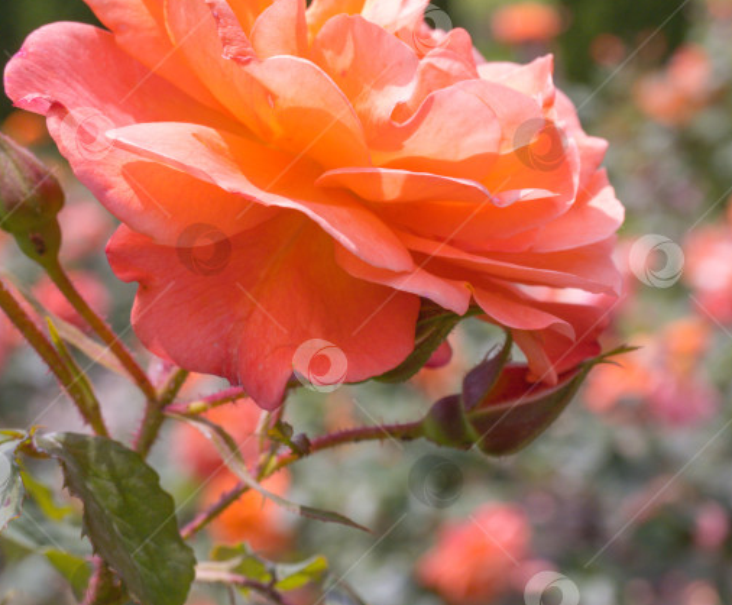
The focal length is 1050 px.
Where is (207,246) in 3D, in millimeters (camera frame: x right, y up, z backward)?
(-57, 20, -378)

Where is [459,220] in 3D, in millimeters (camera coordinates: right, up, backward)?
(36, 31, -396)

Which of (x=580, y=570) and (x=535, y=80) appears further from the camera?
(x=580, y=570)

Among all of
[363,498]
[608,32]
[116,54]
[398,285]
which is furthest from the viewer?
[608,32]

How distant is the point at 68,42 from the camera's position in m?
0.39

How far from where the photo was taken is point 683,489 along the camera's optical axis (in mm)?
1677

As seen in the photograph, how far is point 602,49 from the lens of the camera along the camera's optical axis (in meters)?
3.93

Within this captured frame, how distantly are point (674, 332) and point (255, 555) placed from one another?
56.7 inches

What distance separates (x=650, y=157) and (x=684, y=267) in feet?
3.39

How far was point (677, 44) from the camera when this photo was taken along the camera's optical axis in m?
5.30

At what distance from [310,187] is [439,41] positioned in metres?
0.10

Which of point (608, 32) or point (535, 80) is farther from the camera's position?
point (608, 32)

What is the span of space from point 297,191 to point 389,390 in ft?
5.04

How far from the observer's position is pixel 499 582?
1451 millimetres

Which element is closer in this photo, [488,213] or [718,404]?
[488,213]

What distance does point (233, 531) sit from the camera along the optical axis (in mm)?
1475

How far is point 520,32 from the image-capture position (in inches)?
133

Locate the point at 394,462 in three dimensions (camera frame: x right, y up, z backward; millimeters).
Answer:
(45, -251, -1653)

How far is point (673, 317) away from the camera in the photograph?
6.97ft

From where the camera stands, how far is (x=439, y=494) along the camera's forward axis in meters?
1.61

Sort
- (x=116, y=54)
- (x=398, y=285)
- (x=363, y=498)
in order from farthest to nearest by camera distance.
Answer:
(x=363, y=498)
(x=116, y=54)
(x=398, y=285)

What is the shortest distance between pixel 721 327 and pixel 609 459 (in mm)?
429
